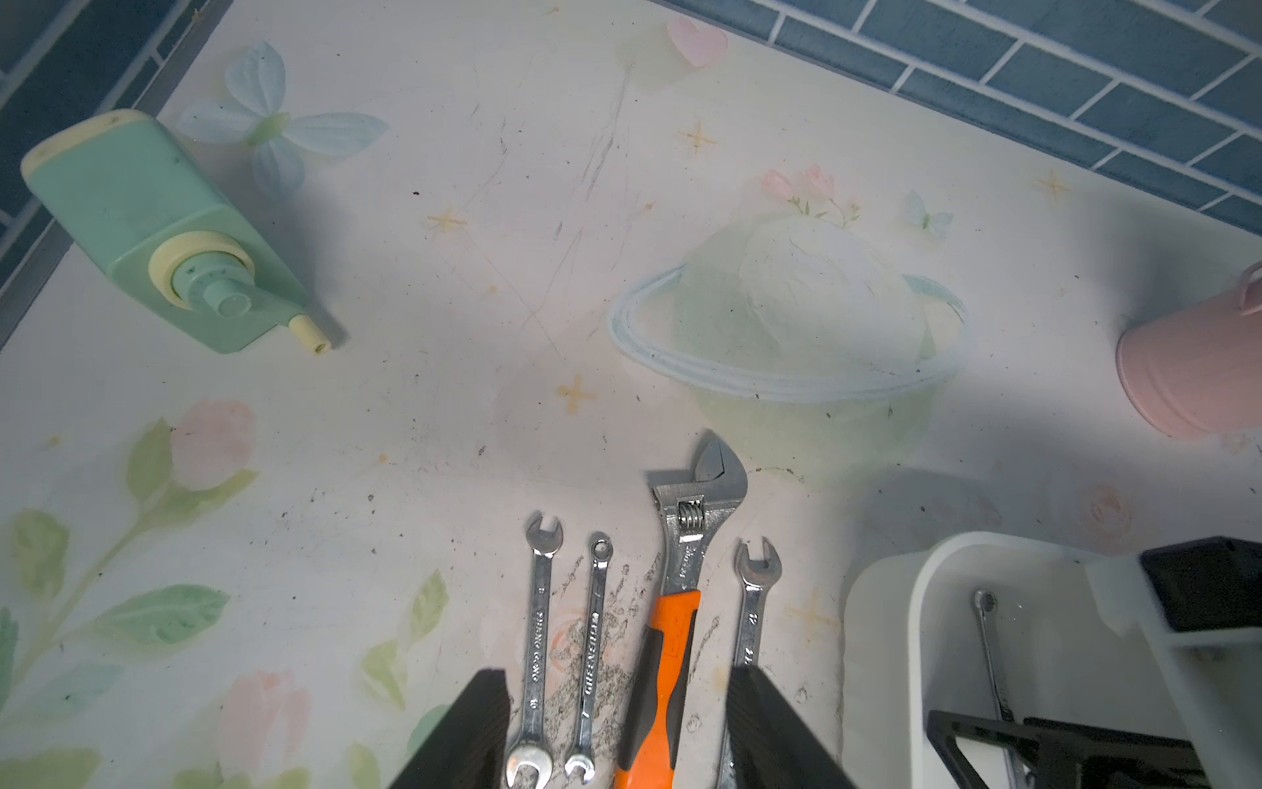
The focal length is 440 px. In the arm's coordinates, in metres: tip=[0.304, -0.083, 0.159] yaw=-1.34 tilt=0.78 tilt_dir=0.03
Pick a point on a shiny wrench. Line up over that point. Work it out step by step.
Shiny wrench: pixel (602, 546)
Spot straight below the gripper: (563, 605)
Gap right in the picture ≈ 0.021 m
Gap up in the picture ≈ 0.029 m
Picture right, in the arm's axes = (cos(yaw), sin(yaw)) = (cos(-1.34), sin(-1.34)) = (0.229, -0.973)
Picture up, in the arm's axes = (-sin(yaw), cos(yaw)) = (0.973, 0.229)
Move = gap right × picture right + gap up × picture up = 0.021 × (0.229, -0.973) + 0.029 × (0.973, 0.229) = (0.033, -0.014) m
New position = tip + move = (0.304, -0.083) + (0.033, -0.014) = (0.337, -0.097) m
Length of the move = √(0.033² + (-0.014)²) = 0.036 m
Already lined up (within 0.02 m)? 0.036 ≥ 0.02, so no
